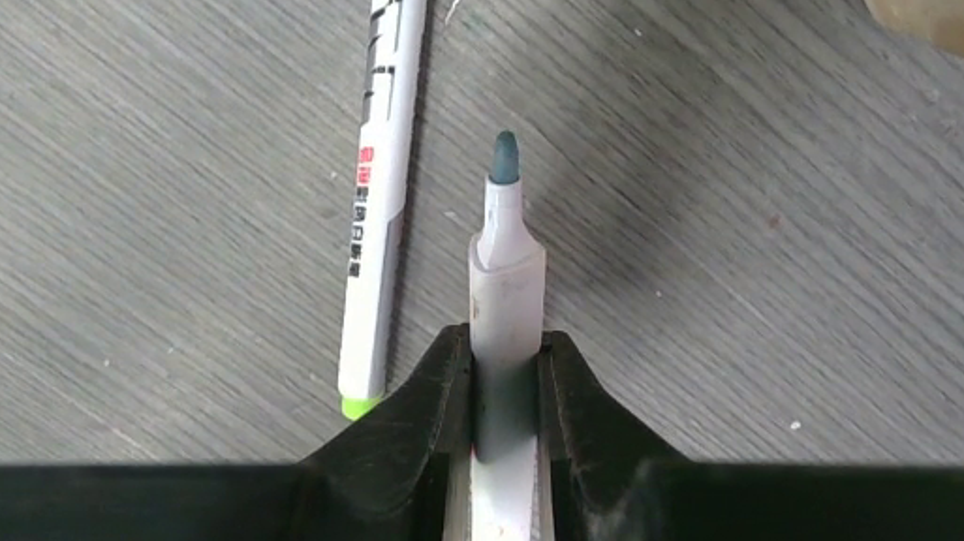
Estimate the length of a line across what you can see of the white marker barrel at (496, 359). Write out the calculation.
True span ≈ 1.0 cm
Edge pixels: (474, 359), (534, 359)
Span in the image = 534 - 474 = 60 px
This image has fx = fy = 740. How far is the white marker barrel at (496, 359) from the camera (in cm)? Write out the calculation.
Distance = focal length · true span / span in the image = 740 · 1.0 / 60 = 12.3 cm
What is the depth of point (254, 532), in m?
0.034
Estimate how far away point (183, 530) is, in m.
0.033
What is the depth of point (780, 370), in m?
0.167
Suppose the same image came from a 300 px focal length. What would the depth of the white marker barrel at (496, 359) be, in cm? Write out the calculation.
Distance = focal length · true span / span in the image = 300 · 1.0 / 60 = 5.0 cm
